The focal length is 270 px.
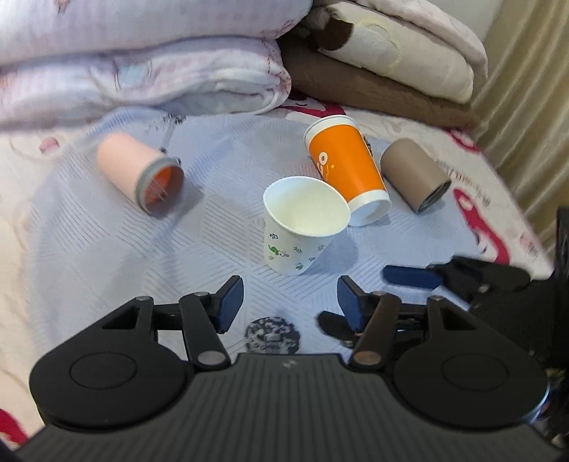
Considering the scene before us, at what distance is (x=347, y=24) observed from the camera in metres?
0.404

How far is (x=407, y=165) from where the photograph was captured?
0.359 meters

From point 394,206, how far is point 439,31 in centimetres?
50.2

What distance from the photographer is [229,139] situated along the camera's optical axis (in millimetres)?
357

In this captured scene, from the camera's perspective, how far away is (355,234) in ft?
1.043

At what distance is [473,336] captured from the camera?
59 mm

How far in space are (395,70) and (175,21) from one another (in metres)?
0.484

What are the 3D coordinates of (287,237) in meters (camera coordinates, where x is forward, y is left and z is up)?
(0.204, -0.001, -0.011)

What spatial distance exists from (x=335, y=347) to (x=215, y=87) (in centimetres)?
40.0

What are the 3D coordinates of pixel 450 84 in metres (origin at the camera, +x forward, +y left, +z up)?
(0.536, -0.440, 0.373)

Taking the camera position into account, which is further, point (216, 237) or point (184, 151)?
point (184, 151)

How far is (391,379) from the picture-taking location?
0.052 meters

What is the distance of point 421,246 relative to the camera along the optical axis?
341 millimetres

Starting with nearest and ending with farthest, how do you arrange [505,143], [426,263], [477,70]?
[426,263], [477,70], [505,143]

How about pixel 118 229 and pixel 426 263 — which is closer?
pixel 118 229

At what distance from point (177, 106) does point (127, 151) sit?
186 millimetres

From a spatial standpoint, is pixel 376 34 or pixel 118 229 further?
pixel 376 34

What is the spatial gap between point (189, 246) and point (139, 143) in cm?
12.8

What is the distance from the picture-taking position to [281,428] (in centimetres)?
4.0

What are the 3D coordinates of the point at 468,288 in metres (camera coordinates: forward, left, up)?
(0.149, -0.128, -0.045)

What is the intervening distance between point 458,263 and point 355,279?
12.9 cm

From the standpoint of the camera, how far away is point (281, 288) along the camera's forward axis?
0.247 m

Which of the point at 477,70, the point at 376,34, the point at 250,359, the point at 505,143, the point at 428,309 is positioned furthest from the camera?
the point at 505,143
